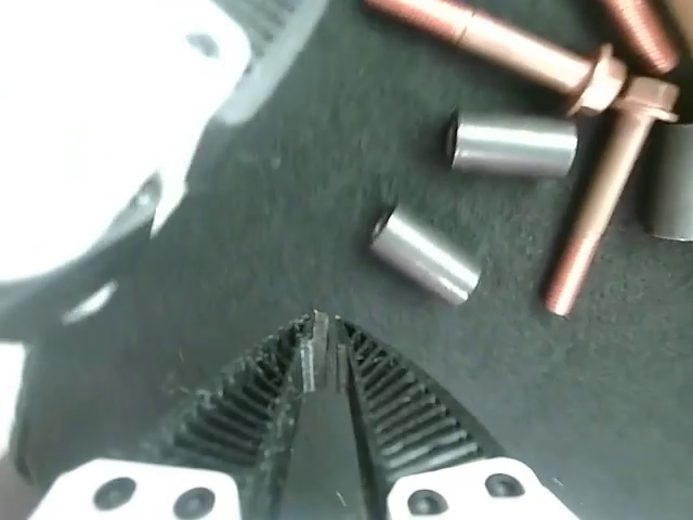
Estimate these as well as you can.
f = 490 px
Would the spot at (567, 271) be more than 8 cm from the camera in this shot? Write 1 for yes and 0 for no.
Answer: 1
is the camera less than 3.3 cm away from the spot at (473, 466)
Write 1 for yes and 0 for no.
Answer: 0
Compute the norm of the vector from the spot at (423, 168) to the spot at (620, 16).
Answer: 7.0 cm
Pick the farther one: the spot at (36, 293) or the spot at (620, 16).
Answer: the spot at (36, 293)
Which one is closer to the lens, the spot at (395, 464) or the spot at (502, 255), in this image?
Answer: the spot at (395, 464)
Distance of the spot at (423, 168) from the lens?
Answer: 16.7 cm
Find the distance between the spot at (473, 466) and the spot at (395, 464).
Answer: 1.3 cm
